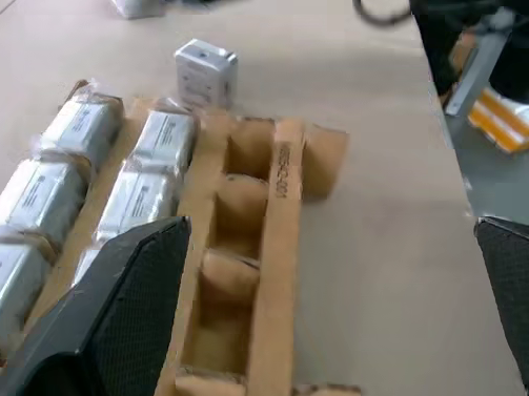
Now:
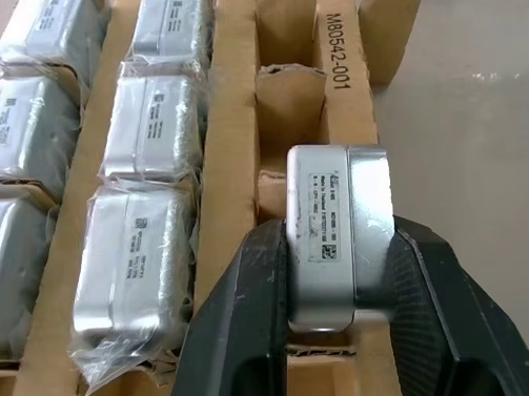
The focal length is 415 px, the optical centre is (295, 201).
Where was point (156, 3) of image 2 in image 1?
[157, 123]
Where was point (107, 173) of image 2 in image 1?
[98, 237]
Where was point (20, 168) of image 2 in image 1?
[37, 225]
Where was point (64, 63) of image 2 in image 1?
[84, 156]
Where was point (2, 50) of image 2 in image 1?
[43, 142]
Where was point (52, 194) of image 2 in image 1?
[54, 247]
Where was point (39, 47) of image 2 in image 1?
[69, 143]
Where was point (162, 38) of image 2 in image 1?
[156, 147]
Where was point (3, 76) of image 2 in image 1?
[40, 159]
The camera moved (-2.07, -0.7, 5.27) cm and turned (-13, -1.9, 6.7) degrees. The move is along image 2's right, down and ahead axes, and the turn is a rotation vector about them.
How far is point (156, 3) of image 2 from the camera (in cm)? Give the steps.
Match in image 1: (157, 123)
Lens distortion: small
Corrected for the turn = (157, 123) rotated by (13, 1.9, -6.7) degrees = (149, 38)
Shift in y = 38 - 3 = 35 px
Pixels from centre = 38 - 201 = -163 px
Depth = (focal length * move down - pixels from centre * move ahead) / shift = (415 * (-0.7) - (-163) * 5.27) / 35 = (-290.5 - (-859.01)) / 35 = 568.51 / 35 = 16.2 cm
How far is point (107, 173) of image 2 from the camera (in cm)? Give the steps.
Match in image 1: (98, 237)
Lens distortion: small
Corrected for the turn = (98, 237) rotated by (13, 1.9, -6.7) degrees = (115, 165)
Shift in x = 115 - 107 = 8 px, too small to triangulate
Depth ≈ 11.8 cm
